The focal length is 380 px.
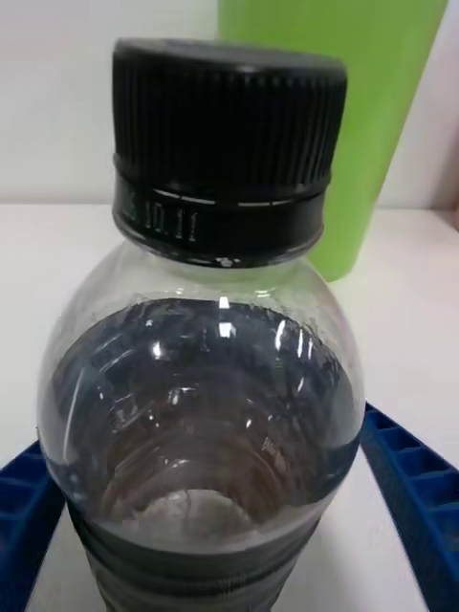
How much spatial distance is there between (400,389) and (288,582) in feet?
0.452

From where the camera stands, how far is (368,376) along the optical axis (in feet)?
0.813

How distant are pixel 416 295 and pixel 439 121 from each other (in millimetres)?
237

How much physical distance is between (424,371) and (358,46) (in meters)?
0.207

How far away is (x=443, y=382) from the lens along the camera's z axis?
24.8 centimetres

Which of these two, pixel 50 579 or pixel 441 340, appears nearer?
pixel 50 579

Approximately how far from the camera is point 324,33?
21.3 centimetres

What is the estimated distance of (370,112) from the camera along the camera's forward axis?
243 millimetres

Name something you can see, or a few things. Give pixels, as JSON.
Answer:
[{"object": "bottle", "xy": [210, 382]}]

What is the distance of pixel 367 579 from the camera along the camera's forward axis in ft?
0.500

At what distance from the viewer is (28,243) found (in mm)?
350

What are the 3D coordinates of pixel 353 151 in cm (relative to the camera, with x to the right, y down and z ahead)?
(8.6, -10.8, 25.7)

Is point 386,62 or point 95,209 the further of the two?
point 95,209

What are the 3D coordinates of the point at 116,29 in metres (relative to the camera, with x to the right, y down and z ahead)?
(-0.100, -0.250, 0.333)

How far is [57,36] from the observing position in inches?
13.03

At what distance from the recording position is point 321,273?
0.322m

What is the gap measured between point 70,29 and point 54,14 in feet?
0.046

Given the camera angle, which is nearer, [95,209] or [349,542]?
[349,542]
